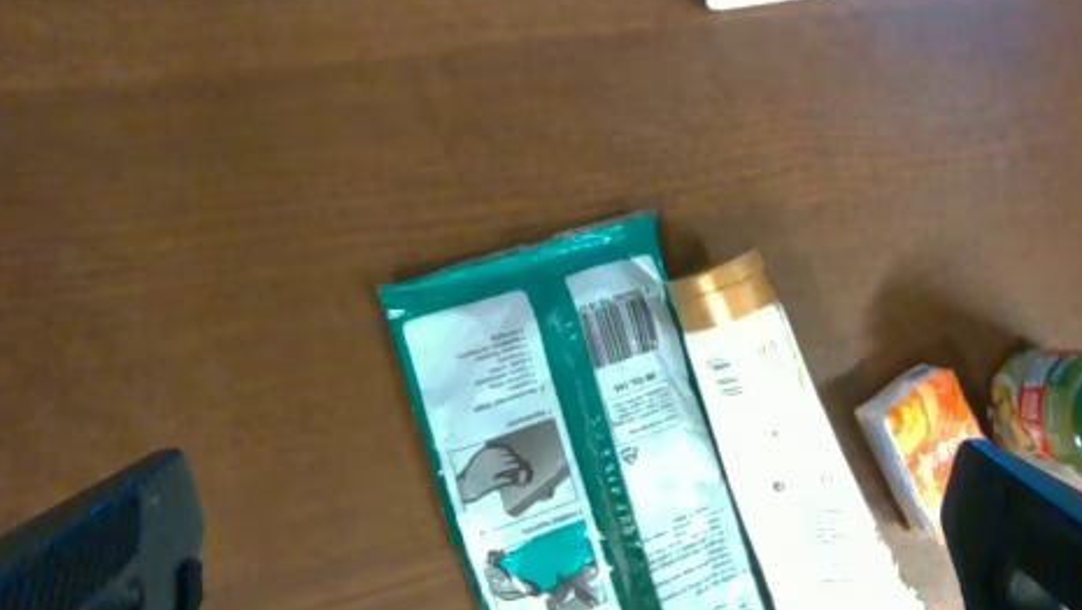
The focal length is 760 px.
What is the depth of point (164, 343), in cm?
34.2
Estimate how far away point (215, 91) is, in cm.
36.3
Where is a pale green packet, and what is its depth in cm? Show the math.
Location: (587, 506)
Edges: (442, 498), (704, 424)
Apparent size = √((704 - 442)² + (498 - 424)²) = 272 px
True size ≈ 13.0 cm
Distance = focal length × true size / apparent size = 760 × 13.0 / 272 = 36.3 cm
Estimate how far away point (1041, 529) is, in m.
0.077
